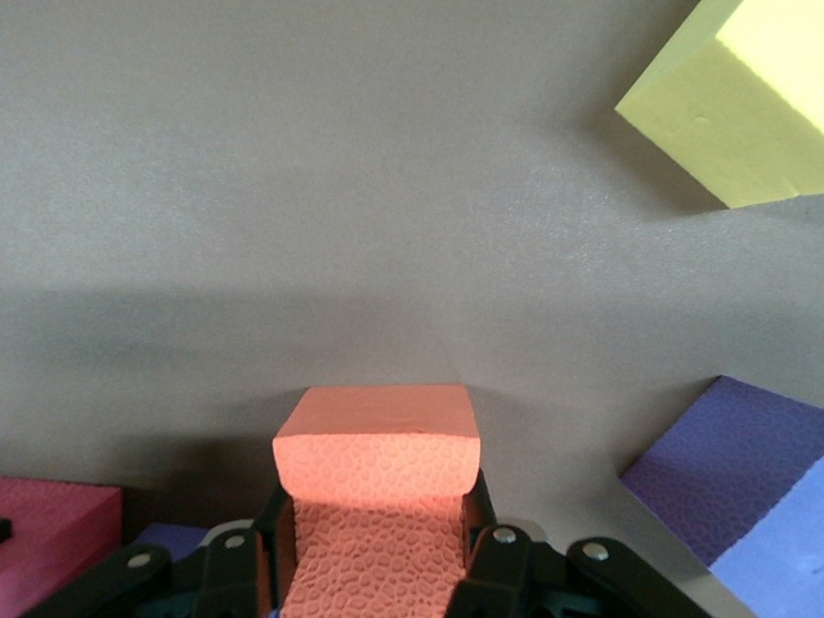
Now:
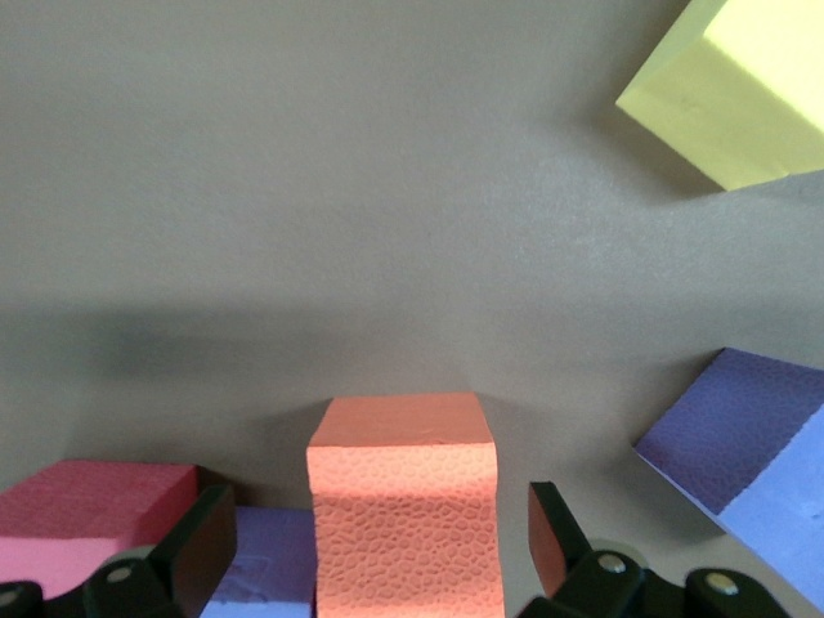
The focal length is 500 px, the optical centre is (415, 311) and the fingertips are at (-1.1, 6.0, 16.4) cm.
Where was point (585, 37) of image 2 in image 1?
[584, 36]
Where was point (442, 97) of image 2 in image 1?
[427, 94]
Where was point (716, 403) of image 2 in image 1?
[710, 437]
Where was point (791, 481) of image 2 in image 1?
[789, 531]
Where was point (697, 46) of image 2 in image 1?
[707, 50]
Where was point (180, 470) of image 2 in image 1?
[102, 494]
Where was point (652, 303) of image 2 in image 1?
[645, 324]
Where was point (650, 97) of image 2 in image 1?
[653, 103]
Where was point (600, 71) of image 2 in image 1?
[600, 73]
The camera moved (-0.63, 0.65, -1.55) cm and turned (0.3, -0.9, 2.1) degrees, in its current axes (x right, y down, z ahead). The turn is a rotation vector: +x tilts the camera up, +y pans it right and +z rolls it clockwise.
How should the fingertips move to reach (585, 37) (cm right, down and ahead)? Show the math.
Same point in image 1: (584, 36)
Lens distortion: small
With the camera's turn undone = (584, 36) rotated by (-0.3, 0.9, -2.1) degrees = (582, 32)
Disparity in y = 32 − 37 = -5 px, too small to triangulate
Depth by eye ≈ 20.1 cm
Right of the camera = (x − centre x) × depth ÷ focal length = (585 − 415) × 20.1 ÷ 500 = 6.8 cm
Down from the camera = (y − centre y) × depth ÷ focal length = (37 − 311) × 20.1 ÷ 500 = -11.0 cm
From the fingertips = (right, down, depth) − fingertips = (6.8, -11.0, 20.1) − (-1.1, 6.0, 16.4) = (7.9, -17.0, 3.7) cm
If I closed now, would that point be between the fingertips? no
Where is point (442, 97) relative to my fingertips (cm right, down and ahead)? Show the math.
Same point in image 1: (427, 94)
Lens distortion: small
With the camera's turn undone = (427, 94) rotated by (-0.3, 0.9, -2.1) degrees = (427, 97)
Disparity in x = 427 − 442 = -15 px
Pixels from centre = 427 − 415 = 12 px
Depth = (focal length × move right − pixels from centre × move ahead) ÷ disparity = (500 × (-0.63) − 12 × (-1.55)) ÷ (-15) = (-315 − (-18.6)) ÷ (-15) = -296.4 ÷ (-15) = 19.8 cm
Right of the camera = (x − centre x) × depth ÷ focal length = (442 − 415) × 19.8 ÷ 500 = 1.1 cm
Down from the camera = (y − centre y) × depth ÷ focal length = (97 − 311) × 19.8 ÷ 500 = -8.5 cm
From the fingertips = (right, down, depth) − fingertips = (1.1, -8.5, 19.8) − (-1.1, 6.0, 16.4) = (2.2, -14.5, 3.4) cm
If I closed now, would that point be between the fingertips? no
